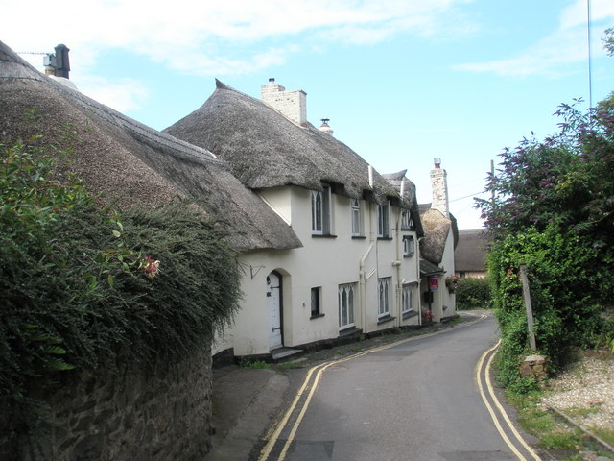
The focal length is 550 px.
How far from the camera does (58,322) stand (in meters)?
4.16

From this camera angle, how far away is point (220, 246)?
7547mm

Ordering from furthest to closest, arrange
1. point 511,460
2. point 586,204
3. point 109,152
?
point 586,204 > point 109,152 > point 511,460

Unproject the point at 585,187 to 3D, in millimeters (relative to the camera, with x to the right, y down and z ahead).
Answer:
(6204, -950, 12219)

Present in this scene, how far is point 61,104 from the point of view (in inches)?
407

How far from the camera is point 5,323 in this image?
147 inches

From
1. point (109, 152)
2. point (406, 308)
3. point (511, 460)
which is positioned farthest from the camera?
point (406, 308)

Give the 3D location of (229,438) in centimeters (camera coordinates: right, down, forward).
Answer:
(-118, 317, 838)

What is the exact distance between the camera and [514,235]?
44.8 feet

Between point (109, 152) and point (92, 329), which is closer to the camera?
point (92, 329)

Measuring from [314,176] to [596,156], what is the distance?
26.2 feet

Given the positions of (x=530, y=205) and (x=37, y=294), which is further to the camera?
(x=530, y=205)

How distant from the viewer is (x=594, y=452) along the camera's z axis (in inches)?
302

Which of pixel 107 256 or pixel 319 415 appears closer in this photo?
pixel 107 256

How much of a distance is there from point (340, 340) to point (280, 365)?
4.84 meters

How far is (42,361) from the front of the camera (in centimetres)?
404

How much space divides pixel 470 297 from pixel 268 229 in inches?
1350

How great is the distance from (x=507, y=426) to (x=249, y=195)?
9446 mm

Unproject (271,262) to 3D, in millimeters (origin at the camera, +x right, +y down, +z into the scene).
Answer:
(-987, 906, 15477)

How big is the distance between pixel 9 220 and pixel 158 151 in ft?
32.6

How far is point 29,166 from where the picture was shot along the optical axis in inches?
184

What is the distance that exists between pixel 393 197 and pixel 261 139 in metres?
7.98

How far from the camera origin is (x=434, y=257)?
32.2m
